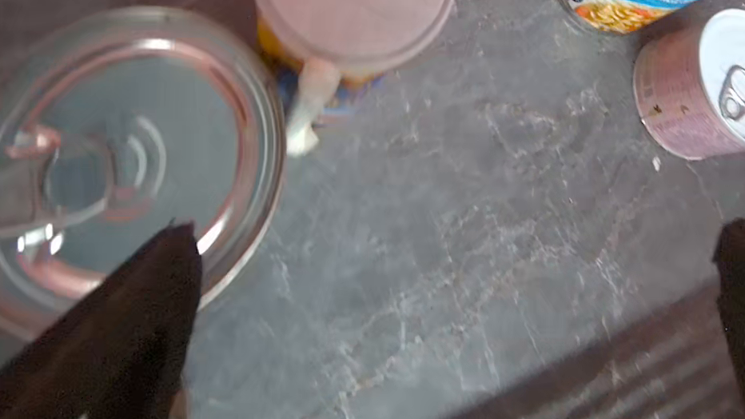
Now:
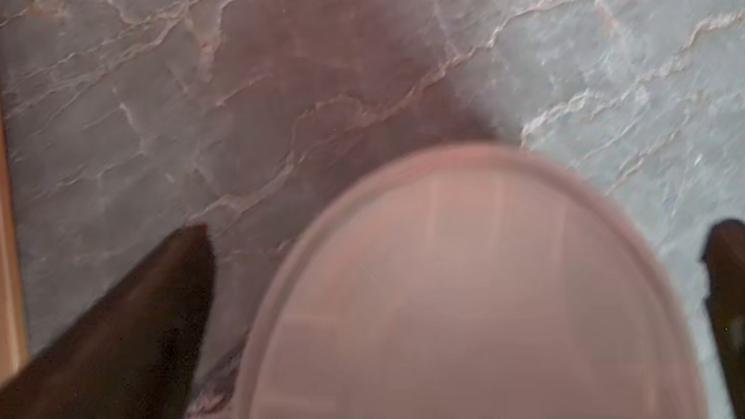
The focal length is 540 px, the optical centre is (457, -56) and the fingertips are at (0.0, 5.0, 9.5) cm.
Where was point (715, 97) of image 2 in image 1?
[498, 19]
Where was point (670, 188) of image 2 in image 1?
[459, 67]
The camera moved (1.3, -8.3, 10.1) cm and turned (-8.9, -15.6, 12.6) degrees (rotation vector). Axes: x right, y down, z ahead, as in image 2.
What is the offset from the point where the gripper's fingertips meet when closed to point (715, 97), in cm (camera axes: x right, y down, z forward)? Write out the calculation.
Match in image 1: (498, 19)
Lens distortion: small
Corrected for the turn = (498, 19) rotated by (8.9, 15.6, -12.6) degrees = (658, -91)
Shift in y = -91 - 97 = -188 px
Pixels from centre = -91 - (-56) = -35 px
Depth = (focal length · move down - pixels from centre · move ahead) / shift = (540 · (-8.3) - (-35) · 10.1) / (-188) = (-4482 - (-353.5)) / (-188) = -4128.5 / (-188) = 22.0 cm
Right of the camera ≈ 10.5 cm
Down from the camera ≈ 5.8 cm
From the fingertips = (right, down, depth) - fingertips = (10.5, 5.8, 22.0) - (0.0, 5.0, 9.5) = (10.5, 0.8, 12.5) cm
Would closing now pinch that exact spot? no
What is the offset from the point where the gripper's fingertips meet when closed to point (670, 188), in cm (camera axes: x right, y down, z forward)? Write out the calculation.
Match in image 1: (459, 67)
Lens distortion: small
Corrected for the turn = (459, 67) rotated by (8.9, 15.6, -12.6) degrees = (626, -35)
Shift in y = -35 - 188 = -223 px
Pixels from centre = -35 - (-56) = 21 px
Depth = (focal length · move down - pixels from centre · move ahead) / shift = (540 · (-8.3) - 21 · 10.1) / (-223) = (-4482 - 212.1) / (-223) = -4694.1 / (-223) = 21.0 cm
Right of the camera ≈ 8.3 cm
Down from the camera ≈ 8.9 cm
From the fingertips = (right, down, depth) - fingertips = (8.3, 8.9, 21.0) - (0.0, 5.0, 9.5) = (8.3, 3.9, 11.5) cm
Would closing now pinch that exact spot? no
